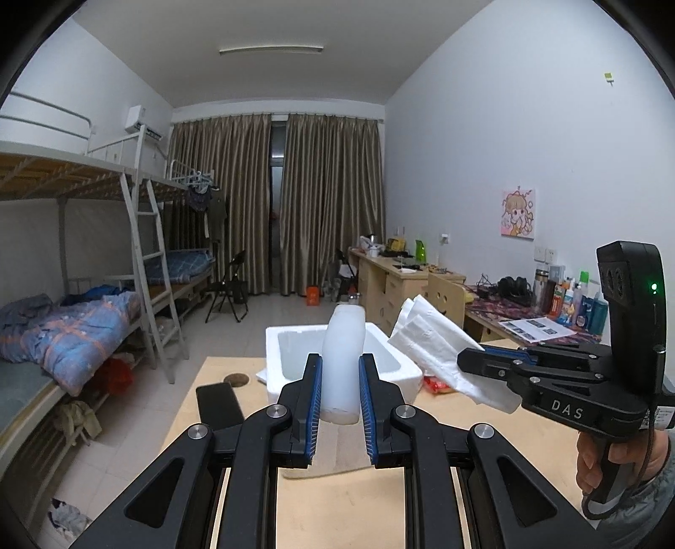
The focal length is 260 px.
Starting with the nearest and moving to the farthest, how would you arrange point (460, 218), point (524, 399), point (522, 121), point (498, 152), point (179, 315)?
point (524, 399), point (522, 121), point (498, 152), point (460, 218), point (179, 315)

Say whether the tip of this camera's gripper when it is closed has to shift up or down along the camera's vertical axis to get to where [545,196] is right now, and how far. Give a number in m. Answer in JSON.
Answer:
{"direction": "up", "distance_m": 0.578}

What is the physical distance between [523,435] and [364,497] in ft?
1.000

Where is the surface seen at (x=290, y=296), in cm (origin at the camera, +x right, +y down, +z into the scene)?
(-70.0, 3.7, 368.5)

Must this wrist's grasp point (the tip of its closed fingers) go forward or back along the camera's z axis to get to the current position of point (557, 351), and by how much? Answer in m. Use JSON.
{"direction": "forward", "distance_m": 0.020}

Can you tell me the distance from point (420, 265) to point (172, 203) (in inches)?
135.85

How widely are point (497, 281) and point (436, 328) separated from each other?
65.31 inches

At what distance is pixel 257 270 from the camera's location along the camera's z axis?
3558mm

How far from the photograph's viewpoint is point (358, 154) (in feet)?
11.183

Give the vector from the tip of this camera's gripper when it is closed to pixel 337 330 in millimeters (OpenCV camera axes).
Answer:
(-1, -16, 4)

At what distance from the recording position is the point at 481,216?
163.9 cm

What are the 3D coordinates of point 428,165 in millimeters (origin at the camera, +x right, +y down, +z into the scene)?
(906, -1312, 2323)

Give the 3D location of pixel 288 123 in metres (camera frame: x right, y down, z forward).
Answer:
(-0.734, -2.457, 3.108)

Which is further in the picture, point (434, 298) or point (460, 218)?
point (460, 218)

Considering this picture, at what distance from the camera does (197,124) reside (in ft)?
9.350

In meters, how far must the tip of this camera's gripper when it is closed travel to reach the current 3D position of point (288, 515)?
0.255

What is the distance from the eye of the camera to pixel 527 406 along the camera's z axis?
108 mm

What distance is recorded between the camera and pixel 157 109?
2.273 meters

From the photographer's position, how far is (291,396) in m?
0.088

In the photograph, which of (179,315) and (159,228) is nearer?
(159,228)

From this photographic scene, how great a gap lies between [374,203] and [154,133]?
3321 mm

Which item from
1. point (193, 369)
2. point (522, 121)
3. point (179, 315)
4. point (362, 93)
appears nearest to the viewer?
point (522, 121)

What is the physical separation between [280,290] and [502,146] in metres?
3.251

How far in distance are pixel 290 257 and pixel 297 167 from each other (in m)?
1.296

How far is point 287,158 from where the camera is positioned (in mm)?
3242

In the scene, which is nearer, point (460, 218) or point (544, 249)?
point (544, 249)

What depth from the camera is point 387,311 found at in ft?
6.950
